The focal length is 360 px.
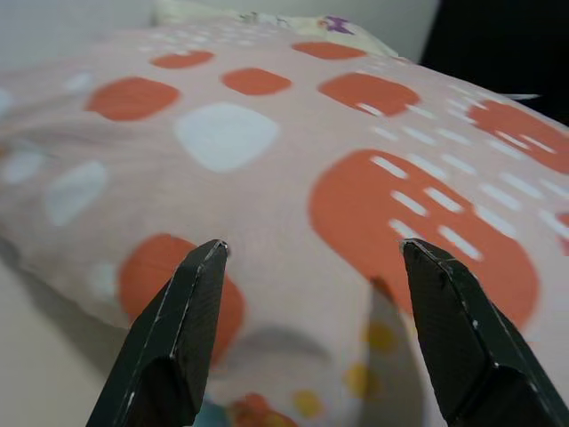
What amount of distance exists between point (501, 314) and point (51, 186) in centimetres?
20.6

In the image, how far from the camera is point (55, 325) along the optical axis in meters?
0.262

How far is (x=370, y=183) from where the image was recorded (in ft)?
0.500

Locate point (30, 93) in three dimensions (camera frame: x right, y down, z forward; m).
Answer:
(-0.169, -0.079, 0.238)

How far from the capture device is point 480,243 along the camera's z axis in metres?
0.135

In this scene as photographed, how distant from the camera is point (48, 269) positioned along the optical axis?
17.8 centimetres

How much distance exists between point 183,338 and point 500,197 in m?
0.144

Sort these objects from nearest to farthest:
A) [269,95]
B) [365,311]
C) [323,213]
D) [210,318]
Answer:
[210,318] < [365,311] < [323,213] < [269,95]

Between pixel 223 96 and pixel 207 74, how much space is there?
0.042 m

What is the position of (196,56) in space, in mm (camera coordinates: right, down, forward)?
(-69, -119, 273)

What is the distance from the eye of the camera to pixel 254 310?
120 millimetres

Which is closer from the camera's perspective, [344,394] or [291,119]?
[344,394]

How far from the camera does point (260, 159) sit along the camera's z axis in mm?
163

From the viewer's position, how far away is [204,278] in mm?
88

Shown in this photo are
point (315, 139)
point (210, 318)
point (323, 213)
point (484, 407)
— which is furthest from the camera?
point (315, 139)

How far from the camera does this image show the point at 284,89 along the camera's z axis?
0.721 ft

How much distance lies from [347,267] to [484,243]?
0.056 metres

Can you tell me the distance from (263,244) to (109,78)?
19.1 centimetres

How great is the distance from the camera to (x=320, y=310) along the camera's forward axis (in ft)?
0.381

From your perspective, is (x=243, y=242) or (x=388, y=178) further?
(x=388, y=178)

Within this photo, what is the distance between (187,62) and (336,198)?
18.2cm

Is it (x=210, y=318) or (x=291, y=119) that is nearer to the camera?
(x=210, y=318)

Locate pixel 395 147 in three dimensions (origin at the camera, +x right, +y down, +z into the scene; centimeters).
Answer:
(5.2, -3.2, 17.6)
